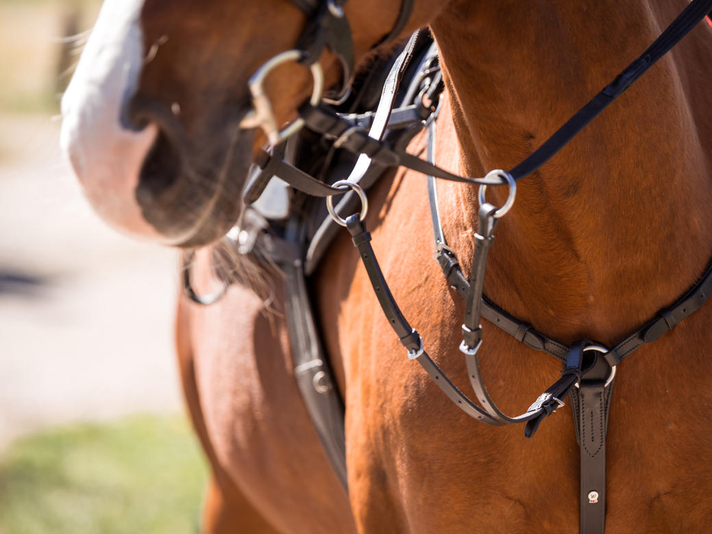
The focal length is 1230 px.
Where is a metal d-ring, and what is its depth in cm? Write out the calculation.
Location: (265, 103)
Opposite edges: (262, 130), (303, 51)
Apparent size = sqrt((303 - 262)^2 + (130 - 51)^2) = 89 px
True size ≈ 7.6 cm
Distance = focal length * true size / apparent size = 1230 * 7.6 / 89 = 105.0 cm
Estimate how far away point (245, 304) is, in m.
1.907
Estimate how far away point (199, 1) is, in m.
1.028
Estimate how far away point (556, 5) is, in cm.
118.4
